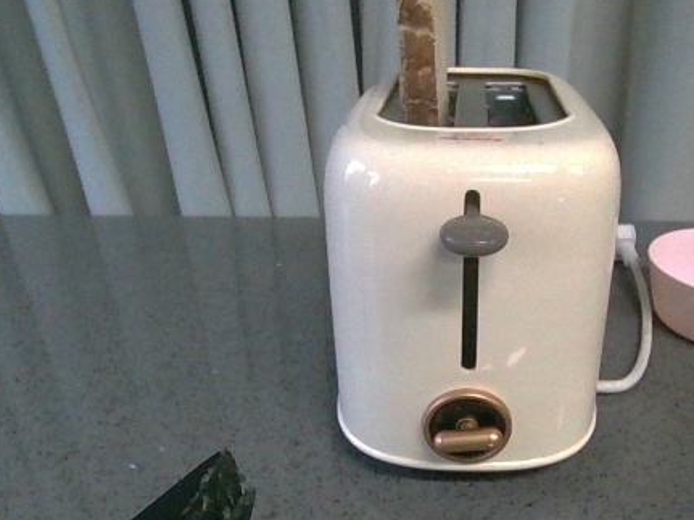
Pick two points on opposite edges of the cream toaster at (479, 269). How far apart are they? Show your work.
Physical span ≈ 12.1 cm
Endpoints: (329, 269), (611, 269)
Span in pixels = 611 - 329 = 282 px
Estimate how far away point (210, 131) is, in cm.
62.0
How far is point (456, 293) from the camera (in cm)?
25.9
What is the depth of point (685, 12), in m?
0.538
